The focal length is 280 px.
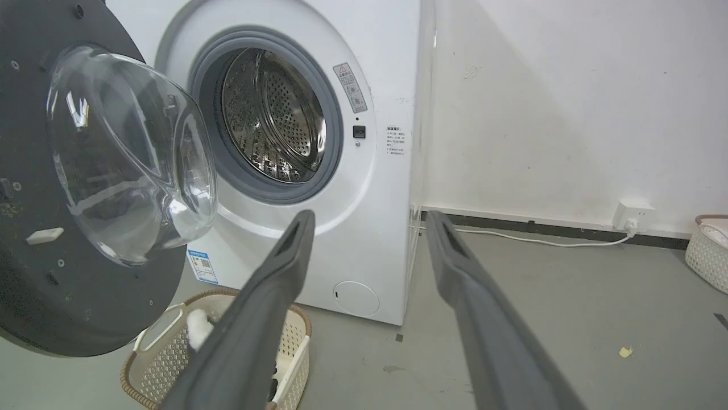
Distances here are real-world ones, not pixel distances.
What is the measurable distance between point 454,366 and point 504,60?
836 millimetres

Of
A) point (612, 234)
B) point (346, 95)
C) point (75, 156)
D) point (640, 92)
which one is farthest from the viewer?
point (612, 234)

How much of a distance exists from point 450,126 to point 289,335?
0.786 meters

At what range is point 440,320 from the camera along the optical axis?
714 mm

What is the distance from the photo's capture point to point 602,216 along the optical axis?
938 mm

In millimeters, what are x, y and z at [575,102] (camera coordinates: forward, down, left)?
(815, -295, -633)

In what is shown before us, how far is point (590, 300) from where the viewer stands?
29.32 inches

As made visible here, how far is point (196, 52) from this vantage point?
1.698 ft

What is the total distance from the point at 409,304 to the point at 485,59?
749 mm

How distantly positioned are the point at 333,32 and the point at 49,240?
0.429m

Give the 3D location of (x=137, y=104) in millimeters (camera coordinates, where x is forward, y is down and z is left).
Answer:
(351, -125, 289)

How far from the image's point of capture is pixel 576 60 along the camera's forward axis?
769 millimetres

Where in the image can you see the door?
[33,296]

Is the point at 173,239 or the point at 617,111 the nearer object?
the point at 173,239

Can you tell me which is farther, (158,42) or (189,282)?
(189,282)

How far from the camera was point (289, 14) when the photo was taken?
1.440ft

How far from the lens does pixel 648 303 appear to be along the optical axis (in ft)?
2.370

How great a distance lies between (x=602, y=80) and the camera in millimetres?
774
